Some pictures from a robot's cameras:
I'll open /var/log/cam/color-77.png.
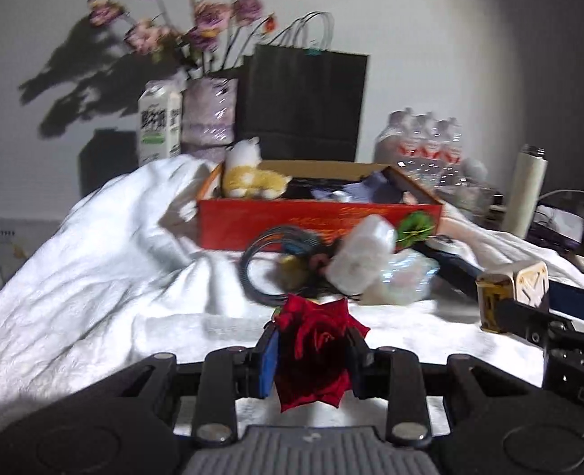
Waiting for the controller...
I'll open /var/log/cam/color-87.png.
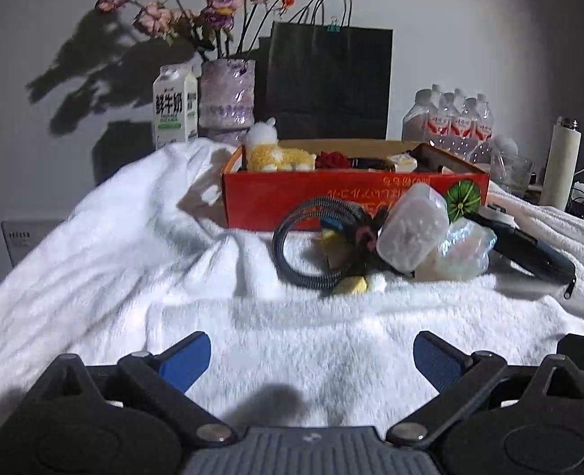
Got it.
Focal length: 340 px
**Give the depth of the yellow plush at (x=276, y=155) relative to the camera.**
Somewhere near 0.489 m.

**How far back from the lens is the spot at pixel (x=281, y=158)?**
I'd estimate 0.492 m.

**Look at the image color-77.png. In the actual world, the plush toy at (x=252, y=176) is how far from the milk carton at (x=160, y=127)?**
roughly 0.261 m

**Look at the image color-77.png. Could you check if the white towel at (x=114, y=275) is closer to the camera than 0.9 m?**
Yes

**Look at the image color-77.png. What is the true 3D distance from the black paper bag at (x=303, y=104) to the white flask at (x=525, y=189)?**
~0.514 m

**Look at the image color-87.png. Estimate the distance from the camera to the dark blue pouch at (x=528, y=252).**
I'd estimate 0.244 m.

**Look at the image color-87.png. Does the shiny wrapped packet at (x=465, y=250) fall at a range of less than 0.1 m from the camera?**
No

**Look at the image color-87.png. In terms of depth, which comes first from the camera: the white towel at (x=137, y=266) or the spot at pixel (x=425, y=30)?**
Should be the white towel at (x=137, y=266).

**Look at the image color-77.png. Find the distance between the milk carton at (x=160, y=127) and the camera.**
Maybe 0.630 m.

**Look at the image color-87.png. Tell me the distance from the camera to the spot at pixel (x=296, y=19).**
I'd estimate 0.663 m.

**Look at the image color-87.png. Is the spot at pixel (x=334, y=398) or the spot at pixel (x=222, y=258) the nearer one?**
The spot at pixel (x=334, y=398) is in front.

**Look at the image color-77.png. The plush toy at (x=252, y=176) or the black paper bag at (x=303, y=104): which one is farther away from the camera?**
The black paper bag, I'd say.

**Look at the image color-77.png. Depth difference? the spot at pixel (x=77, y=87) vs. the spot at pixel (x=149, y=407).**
0.671 m, approximately.

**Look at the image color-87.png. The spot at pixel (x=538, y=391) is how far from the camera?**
The spot at pixel (x=538, y=391) sits about 0.059 m away.

